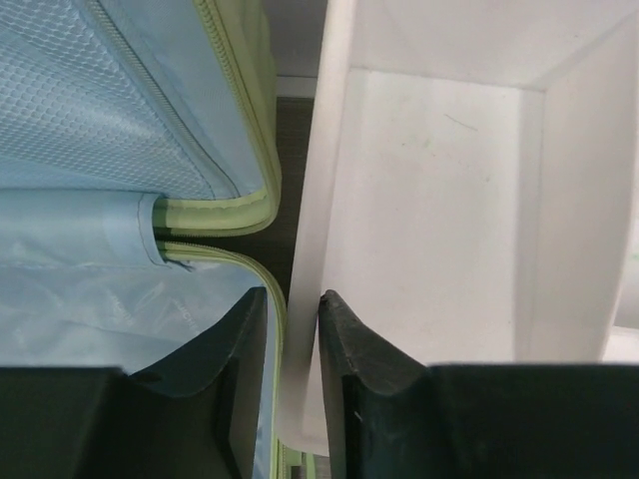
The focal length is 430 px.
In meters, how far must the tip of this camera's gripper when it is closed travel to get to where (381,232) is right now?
0.072

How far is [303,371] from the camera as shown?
0.451ft

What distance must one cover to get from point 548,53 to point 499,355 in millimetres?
140

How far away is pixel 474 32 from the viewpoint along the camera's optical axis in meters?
0.191

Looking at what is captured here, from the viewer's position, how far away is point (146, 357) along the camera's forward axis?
0.356 m

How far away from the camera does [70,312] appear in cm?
35.9

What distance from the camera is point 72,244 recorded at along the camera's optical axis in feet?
0.829

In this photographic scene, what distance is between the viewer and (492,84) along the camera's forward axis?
21.5 cm

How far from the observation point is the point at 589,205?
19.1cm

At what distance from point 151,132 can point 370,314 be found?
0.443ft

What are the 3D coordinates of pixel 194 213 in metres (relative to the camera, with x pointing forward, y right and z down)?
(0.253, -0.074, -0.016)

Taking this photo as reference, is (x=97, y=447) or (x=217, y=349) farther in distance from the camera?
(x=217, y=349)

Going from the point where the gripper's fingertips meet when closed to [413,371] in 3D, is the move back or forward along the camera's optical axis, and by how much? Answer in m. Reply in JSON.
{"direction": "back", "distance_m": 0.071}

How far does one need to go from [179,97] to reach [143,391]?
0.518 feet

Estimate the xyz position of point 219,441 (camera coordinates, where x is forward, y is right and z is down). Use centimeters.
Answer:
(6.4, -1.5, 3.1)

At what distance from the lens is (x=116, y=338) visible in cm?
36.0

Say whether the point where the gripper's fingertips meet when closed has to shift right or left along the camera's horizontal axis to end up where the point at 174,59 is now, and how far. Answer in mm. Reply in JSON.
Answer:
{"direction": "left", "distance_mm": 41}

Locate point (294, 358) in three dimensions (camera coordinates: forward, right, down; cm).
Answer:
(13.7, -0.8, 3.8)

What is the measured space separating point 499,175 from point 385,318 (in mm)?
89

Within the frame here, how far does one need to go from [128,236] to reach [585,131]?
0.239 metres

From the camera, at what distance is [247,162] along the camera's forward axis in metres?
0.217

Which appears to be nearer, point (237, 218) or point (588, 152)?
point (588, 152)

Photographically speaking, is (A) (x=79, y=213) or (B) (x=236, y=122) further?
(A) (x=79, y=213)

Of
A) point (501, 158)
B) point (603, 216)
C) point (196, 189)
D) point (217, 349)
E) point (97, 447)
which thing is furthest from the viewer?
point (196, 189)

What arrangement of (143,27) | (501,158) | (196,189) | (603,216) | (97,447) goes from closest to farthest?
(97,447)
(143,27)
(603,216)
(501,158)
(196,189)

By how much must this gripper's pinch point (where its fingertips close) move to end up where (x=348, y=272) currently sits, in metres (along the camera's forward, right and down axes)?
(0.053, 0.024, -0.004)

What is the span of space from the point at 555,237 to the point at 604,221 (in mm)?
23
